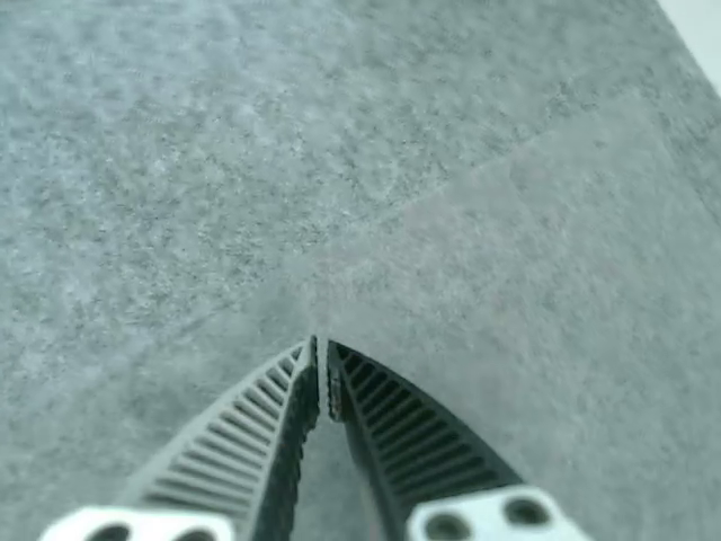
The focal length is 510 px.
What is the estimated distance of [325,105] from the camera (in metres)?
0.235

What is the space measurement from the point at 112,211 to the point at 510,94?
208 millimetres

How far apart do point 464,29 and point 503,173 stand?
84 mm

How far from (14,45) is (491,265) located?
0.219 metres

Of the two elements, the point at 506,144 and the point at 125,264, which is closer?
the point at 125,264

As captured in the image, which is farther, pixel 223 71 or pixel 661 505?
pixel 661 505

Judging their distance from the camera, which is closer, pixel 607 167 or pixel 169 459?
pixel 169 459

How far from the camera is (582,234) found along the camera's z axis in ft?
0.881

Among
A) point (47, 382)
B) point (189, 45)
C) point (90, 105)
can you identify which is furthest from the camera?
point (189, 45)

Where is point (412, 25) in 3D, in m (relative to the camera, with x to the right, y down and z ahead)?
(0.028, -0.128, 0.265)

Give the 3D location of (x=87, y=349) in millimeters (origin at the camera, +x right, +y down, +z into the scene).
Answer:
(-94, 27, 178)

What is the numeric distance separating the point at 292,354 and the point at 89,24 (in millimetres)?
172

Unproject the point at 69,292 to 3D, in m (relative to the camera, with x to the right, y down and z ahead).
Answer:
(-0.102, 0.007, 0.180)

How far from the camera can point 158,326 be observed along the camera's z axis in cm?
18.8

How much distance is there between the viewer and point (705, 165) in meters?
0.318

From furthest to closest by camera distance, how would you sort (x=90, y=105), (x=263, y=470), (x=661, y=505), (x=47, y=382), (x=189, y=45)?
(x=661, y=505) > (x=189, y=45) > (x=90, y=105) > (x=47, y=382) > (x=263, y=470)

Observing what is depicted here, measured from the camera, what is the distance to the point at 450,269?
23.6cm

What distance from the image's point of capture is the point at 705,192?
31.1cm

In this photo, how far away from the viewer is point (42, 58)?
0.645 feet

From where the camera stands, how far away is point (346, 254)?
0.220 metres

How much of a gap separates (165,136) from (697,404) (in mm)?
291

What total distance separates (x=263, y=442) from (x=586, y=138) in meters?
0.264

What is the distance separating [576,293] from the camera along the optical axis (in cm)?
25.7
